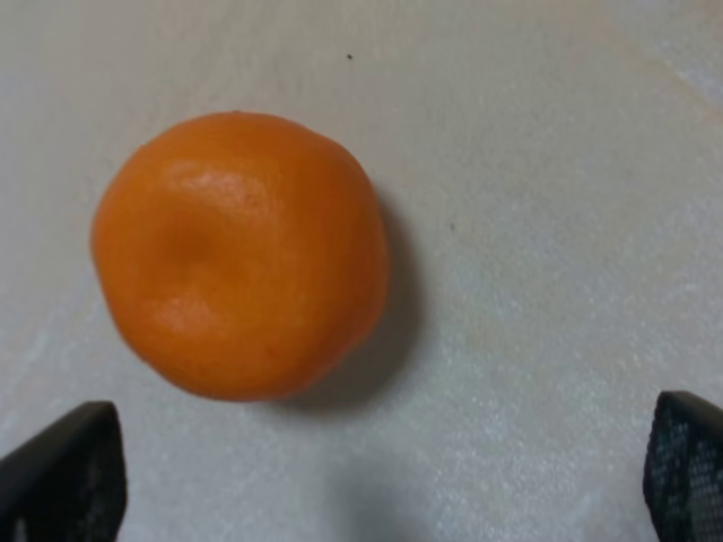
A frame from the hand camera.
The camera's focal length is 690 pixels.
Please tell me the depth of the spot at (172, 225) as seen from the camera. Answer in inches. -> Around 6.3 in.
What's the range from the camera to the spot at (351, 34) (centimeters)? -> Around 20.5 cm.
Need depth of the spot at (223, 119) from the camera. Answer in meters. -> Around 0.168 m.
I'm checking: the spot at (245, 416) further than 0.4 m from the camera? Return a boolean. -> False
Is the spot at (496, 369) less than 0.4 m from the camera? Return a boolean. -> True
